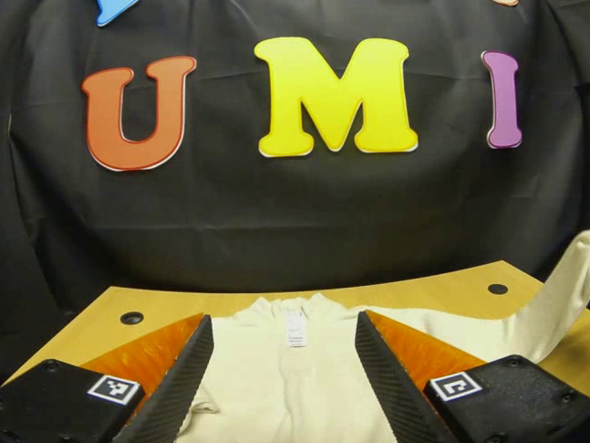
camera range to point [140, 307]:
57 centimeters.
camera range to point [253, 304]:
61 centimeters.
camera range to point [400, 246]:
68 centimeters.
